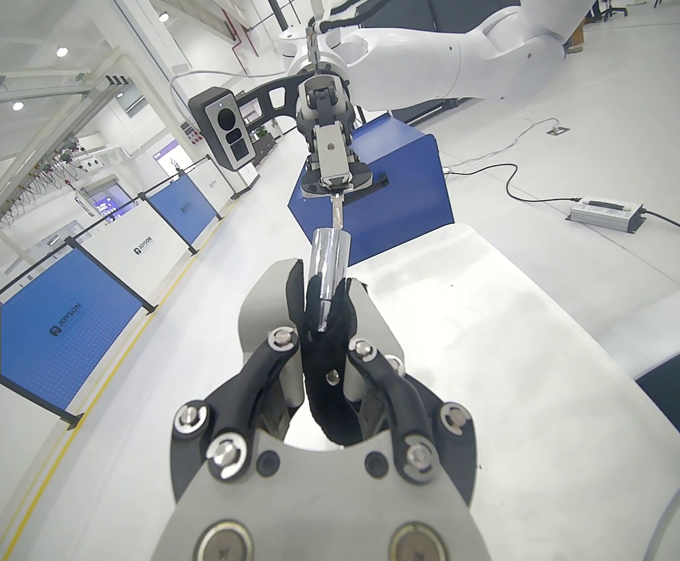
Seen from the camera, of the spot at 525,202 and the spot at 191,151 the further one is the spot at 191,151.
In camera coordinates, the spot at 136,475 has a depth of one hundred thirty-one centimetres.
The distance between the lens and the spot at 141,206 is three hundred sixty centimetres.
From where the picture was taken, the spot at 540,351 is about thirty-four centimetres away.
